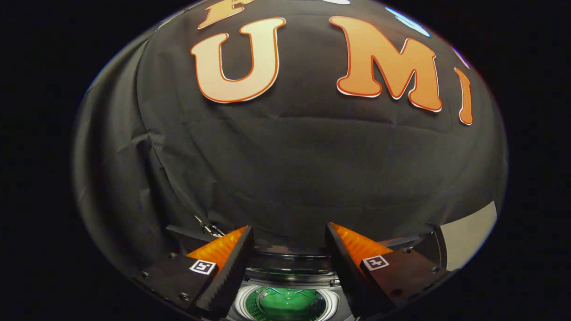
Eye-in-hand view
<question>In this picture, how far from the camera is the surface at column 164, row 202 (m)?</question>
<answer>0.507 m.</answer>
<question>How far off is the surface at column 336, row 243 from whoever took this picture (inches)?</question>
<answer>4.0 in.</answer>
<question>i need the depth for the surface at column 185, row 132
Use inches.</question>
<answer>18.0 in.</answer>
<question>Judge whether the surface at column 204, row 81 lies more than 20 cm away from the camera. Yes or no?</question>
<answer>Yes.</answer>
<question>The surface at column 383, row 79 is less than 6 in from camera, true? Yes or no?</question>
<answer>No.</answer>
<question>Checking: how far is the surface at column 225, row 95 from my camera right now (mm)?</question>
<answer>370 mm.</answer>
